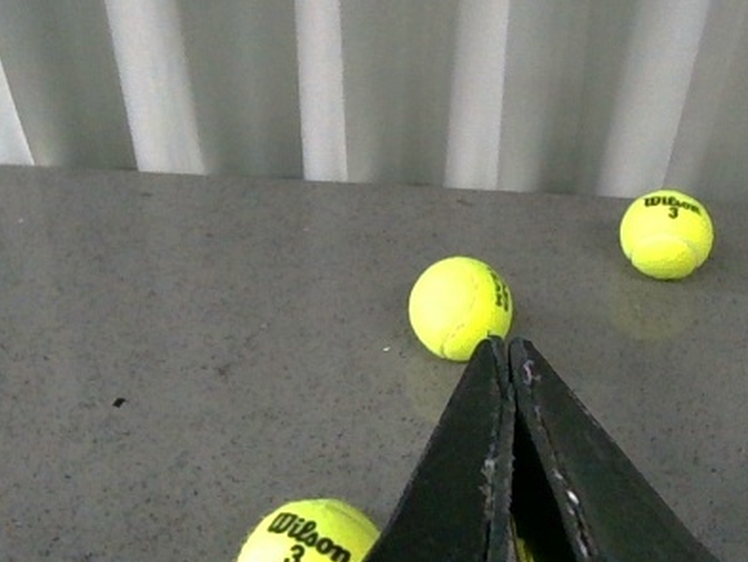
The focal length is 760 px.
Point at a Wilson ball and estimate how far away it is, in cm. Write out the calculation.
Pixel: (667, 231)
Edge pixels: (621, 235), (712, 235)
Apparent size = 712 - 621 = 91 px
Actual size ~ 6.7 cm
Distance from the camera = focal length * actual size / apparent size = 760 * 6.7 / 91 = 56.0 cm
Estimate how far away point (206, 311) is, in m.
0.529
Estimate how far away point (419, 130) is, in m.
0.700
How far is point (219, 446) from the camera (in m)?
0.427
